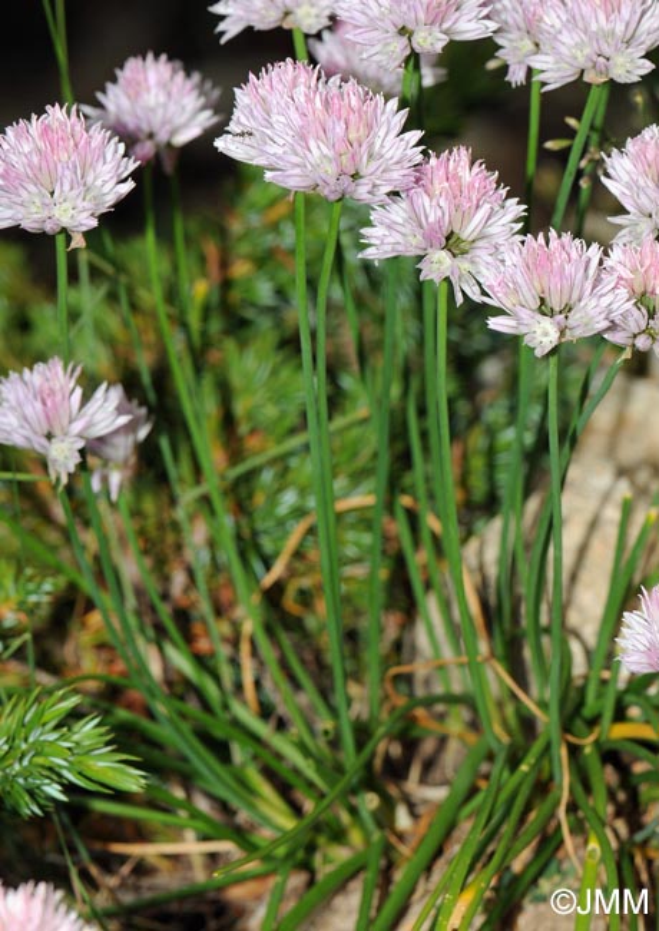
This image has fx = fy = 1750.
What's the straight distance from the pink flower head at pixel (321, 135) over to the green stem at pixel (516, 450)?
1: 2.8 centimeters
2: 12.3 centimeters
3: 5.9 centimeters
2
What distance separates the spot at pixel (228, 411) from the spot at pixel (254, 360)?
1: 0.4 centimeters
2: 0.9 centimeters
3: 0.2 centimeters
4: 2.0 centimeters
4
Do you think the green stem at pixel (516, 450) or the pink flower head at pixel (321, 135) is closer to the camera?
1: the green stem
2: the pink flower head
2
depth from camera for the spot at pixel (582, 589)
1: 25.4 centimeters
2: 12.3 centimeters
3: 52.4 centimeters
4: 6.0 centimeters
3
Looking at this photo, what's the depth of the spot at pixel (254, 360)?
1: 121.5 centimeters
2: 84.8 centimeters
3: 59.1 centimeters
3
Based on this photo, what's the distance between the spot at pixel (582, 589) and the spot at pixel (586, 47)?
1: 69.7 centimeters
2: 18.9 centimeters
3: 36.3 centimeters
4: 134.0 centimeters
2
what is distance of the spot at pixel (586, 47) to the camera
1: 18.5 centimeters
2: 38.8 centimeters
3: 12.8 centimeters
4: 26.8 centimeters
2
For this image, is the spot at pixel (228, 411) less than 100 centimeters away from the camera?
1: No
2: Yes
2
